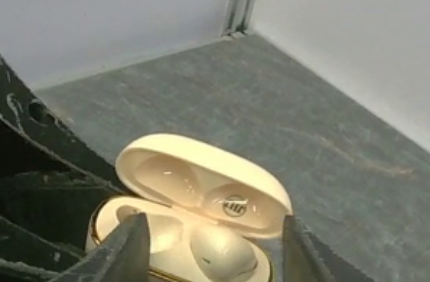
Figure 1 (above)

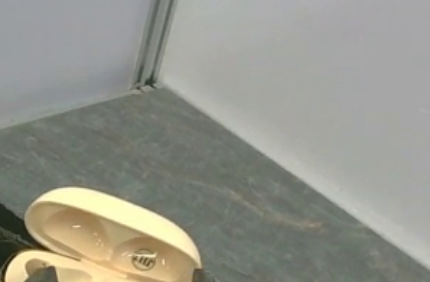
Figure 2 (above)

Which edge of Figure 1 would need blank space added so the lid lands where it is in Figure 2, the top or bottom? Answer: top
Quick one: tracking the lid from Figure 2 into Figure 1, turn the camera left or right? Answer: right
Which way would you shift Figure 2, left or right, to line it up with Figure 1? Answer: right
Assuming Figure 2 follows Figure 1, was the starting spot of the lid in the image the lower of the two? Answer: no
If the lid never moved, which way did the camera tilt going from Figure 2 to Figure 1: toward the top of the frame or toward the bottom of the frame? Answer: toward the bottom of the frame
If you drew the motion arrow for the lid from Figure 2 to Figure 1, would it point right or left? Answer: right
